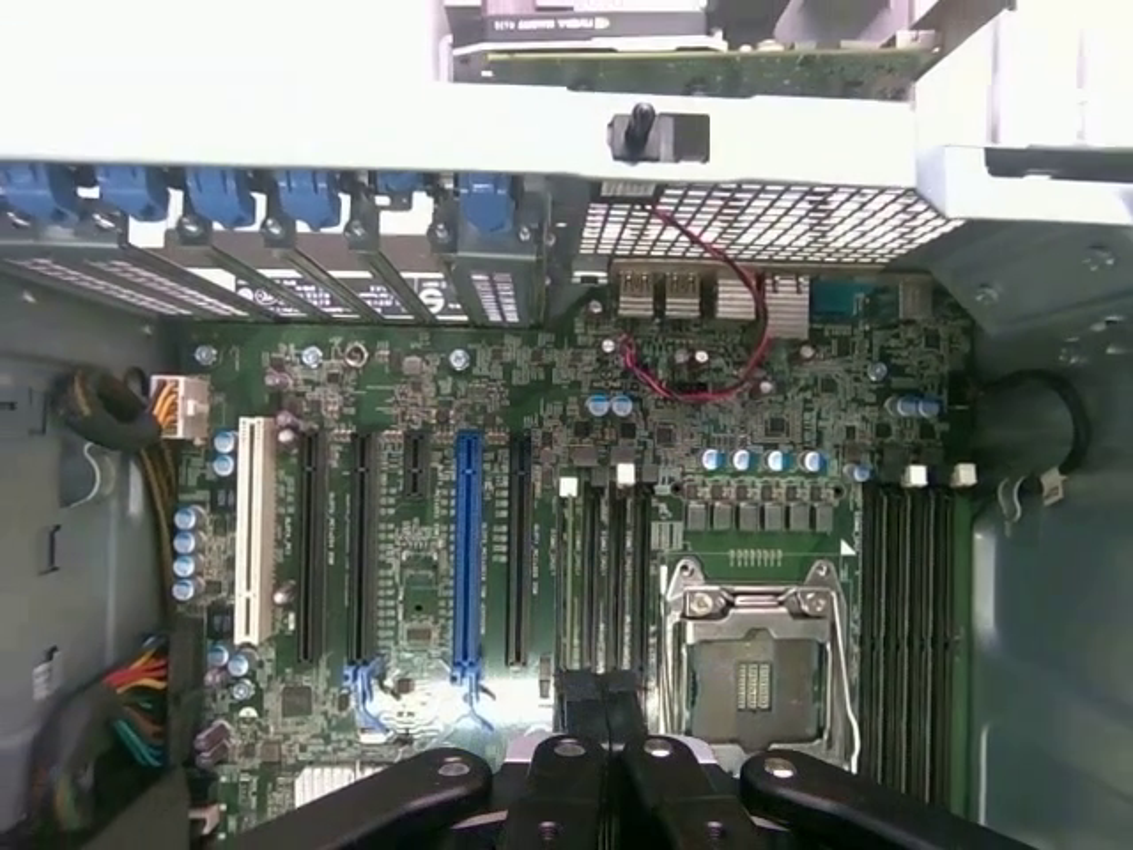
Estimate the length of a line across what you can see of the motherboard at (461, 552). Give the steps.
Actual span ≈ 27.6 cm
Edge pixels: (179, 582), (861, 510)
Span in the image = √((861 − 179)² + (582 − 510)²) = 686 px
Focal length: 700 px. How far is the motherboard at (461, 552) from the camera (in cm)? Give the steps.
Distance = focal length × actual span / span in the image = 700 × 27.6 / 686 = 28.2 cm
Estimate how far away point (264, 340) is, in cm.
28.2
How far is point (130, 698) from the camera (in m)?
0.242
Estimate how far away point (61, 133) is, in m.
0.130
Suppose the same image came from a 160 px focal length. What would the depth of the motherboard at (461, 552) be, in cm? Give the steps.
Distance = focal length × actual span / span in the image = 160 × 27.6 / 686 = 6.4 cm
